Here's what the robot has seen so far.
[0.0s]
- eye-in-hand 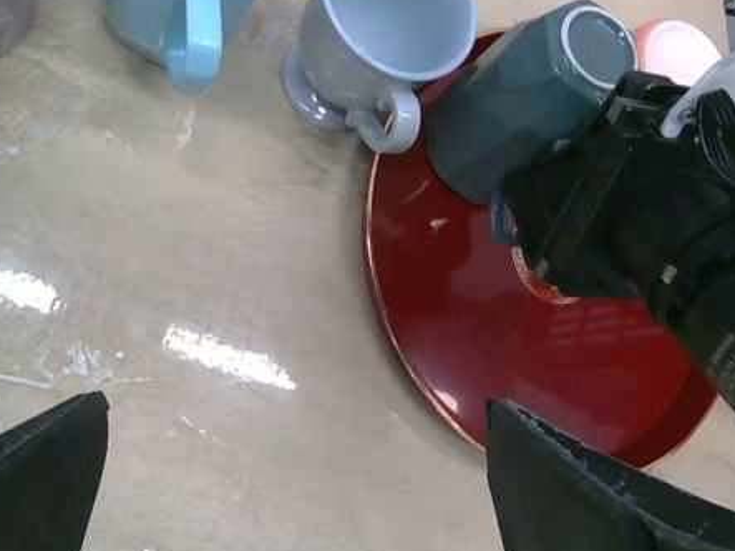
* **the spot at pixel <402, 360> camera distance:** 367 millimeters
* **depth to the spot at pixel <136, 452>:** 318 millimeters
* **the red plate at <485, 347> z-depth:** 412 millimeters
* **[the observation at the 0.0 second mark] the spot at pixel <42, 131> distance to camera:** 328 millimeters
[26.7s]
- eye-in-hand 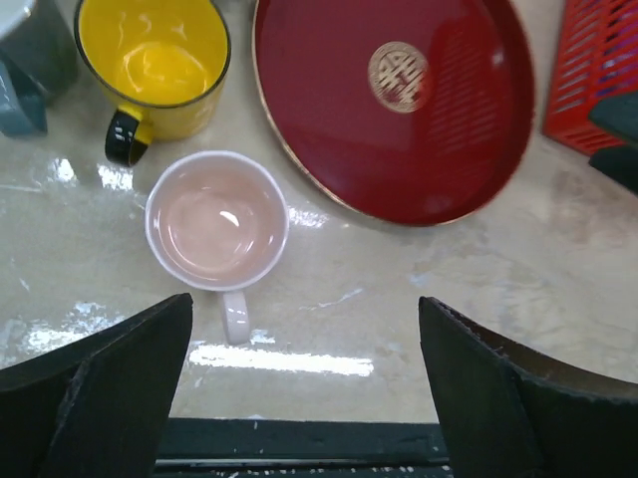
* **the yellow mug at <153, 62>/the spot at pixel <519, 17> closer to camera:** the yellow mug at <153, 62>
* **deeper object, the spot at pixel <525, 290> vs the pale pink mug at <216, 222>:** the spot at pixel <525, 290>
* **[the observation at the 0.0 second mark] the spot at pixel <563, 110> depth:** 336 millimeters
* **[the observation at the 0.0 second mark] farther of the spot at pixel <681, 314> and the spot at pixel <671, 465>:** the spot at pixel <671, 465>
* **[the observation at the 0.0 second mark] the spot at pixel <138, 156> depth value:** 346 millimeters
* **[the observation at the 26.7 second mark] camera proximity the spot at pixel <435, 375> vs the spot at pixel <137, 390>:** the spot at pixel <137, 390>
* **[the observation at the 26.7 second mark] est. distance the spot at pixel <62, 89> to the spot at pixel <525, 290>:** 472 millimeters
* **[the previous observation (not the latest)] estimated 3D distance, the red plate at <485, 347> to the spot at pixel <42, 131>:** 284 millimeters
